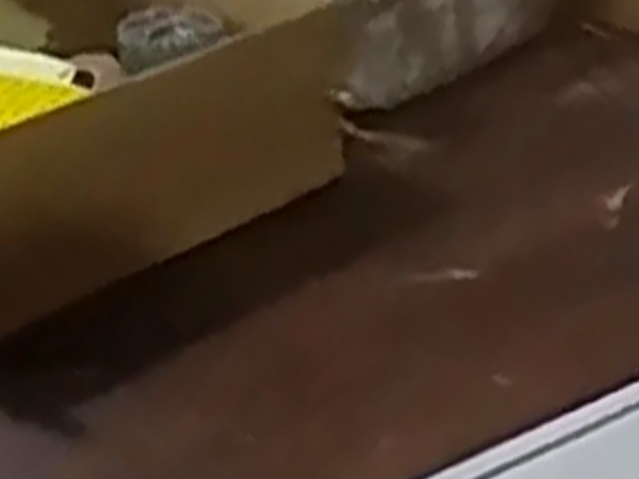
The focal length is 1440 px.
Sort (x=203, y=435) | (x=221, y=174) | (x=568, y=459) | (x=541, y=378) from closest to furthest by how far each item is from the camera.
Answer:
(x=568, y=459), (x=203, y=435), (x=541, y=378), (x=221, y=174)

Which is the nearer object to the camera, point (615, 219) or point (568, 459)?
point (568, 459)

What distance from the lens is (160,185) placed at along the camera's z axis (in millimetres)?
891

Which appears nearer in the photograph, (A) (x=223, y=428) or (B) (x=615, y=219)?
(A) (x=223, y=428)

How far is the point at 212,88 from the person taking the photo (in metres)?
0.904

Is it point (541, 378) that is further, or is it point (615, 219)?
point (615, 219)

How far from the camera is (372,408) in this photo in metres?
0.748

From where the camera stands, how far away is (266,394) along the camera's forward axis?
73.0 cm

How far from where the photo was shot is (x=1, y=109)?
2.844ft

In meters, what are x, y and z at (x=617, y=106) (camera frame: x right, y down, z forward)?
(0.204, -0.091, 0.994)

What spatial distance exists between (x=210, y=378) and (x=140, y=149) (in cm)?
19.3

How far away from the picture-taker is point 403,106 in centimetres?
104.3

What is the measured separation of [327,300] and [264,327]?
0.171ft

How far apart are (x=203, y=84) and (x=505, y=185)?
0.659 ft

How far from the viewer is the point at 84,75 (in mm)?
896

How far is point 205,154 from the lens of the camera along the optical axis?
0.910m

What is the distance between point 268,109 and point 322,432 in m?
0.280

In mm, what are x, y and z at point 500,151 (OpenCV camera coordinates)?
(117, -56, 930)

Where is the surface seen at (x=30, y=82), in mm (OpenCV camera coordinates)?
(-178, -97, 896)

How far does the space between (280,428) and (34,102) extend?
0.277 metres

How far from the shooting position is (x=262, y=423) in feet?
2.352

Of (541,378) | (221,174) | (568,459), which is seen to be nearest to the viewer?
(568,459)

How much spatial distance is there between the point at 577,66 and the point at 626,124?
0.143m
